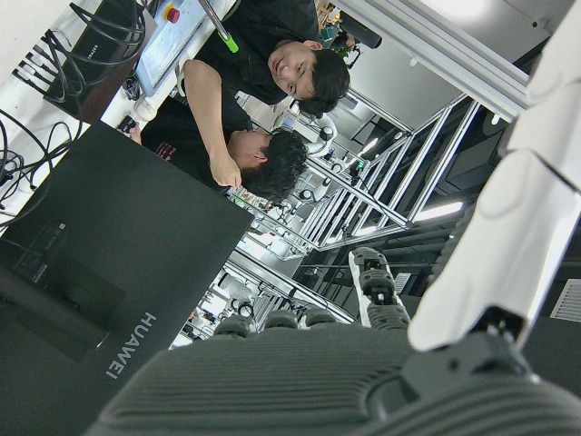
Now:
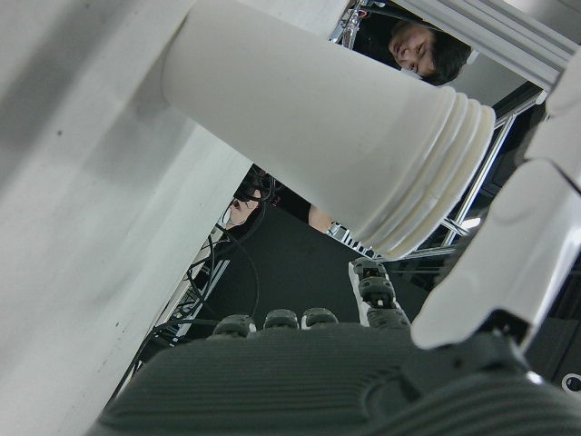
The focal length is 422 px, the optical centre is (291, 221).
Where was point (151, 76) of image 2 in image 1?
out of view
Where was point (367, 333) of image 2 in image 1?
on the gripper
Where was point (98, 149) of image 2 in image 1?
out of view
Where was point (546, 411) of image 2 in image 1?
on the gripper
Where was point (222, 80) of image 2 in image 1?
out of view
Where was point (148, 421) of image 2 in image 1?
on the gripper
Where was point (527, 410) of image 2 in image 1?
on the gripper
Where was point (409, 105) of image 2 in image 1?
out of view
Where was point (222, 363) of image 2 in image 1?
on the gripper
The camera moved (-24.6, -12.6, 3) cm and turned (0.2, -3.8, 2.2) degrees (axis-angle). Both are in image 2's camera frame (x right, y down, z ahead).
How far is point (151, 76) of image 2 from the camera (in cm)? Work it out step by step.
Same point in image 1: out of view, so can't triangulate
Estimated depth: about 16.6 cm
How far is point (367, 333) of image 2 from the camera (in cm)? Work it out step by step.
Same point in image 1: it moves with the camera, so can't triangulate
Estimated depth: about 9.3 cm
